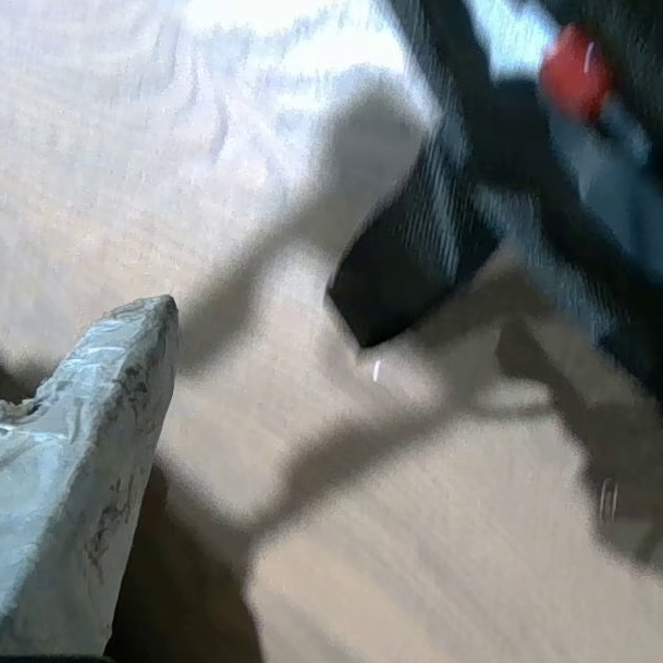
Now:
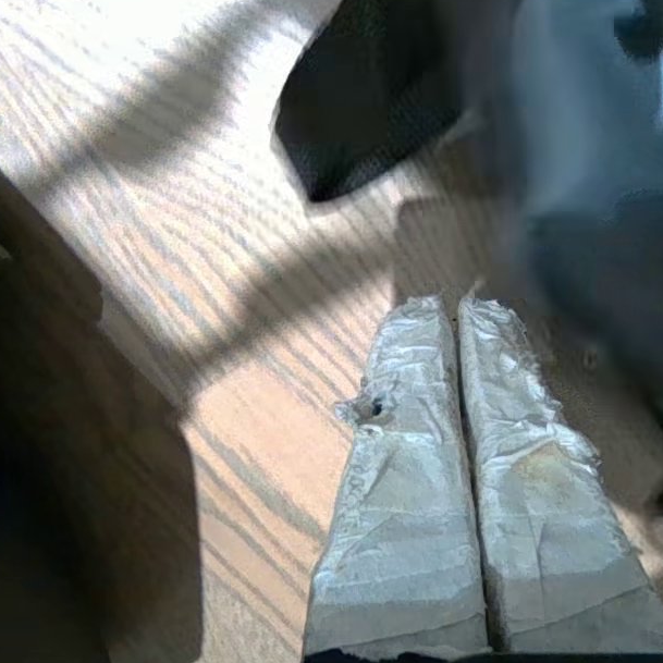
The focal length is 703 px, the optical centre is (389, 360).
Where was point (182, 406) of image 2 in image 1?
[241, 573]
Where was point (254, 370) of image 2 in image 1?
[303, 540]
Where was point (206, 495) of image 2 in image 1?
[272, 656]
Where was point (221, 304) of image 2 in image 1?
[269, 484]
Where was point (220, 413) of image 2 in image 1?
[277, 580]
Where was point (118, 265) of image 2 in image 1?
[179, 457]
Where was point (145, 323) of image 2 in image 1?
[205, 505]
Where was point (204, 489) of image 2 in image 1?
[270, 650]
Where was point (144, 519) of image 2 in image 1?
out of view
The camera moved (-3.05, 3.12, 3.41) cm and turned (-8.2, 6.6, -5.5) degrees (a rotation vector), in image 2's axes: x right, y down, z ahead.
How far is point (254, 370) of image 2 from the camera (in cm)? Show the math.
In image 1: (303, 540)
Lens distortion: small
With the camera's turn undone = (303, 540) rotated by (8.2, -6.6, 5.5) degrees = (210, 426)
Disparity in y = 426 - 370 = 56 px
Pixels from centre = 426 - 360 = 66 px
Depth = (focal length * move down - pixels from centre * move ahead) / disparity = (703 * 3.12 - 66 * 3.41) / 56 = (2193.36 - 225.06) / 56 = 1968.3 / 56 = 35.1 cm
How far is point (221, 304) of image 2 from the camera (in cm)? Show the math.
In image 1: (269, 484)
Lens distortion: small
With the camera's turn undone = (269, 484) rotated by (8.2, -6.6, 5.5) degrees = (179, 368)
Disparity in y = 368 - 304 = 64 px
Pixels from centre = 368 - 360 = 8 px
Depth = (focal length * move down - pixels from centre * move ahead) / disparity = (703 * 3.12 - 8 * 3.41) / 64 = (2193.36 - 27.28) / 64 = 2166.08 / 64 = 33.8 cm
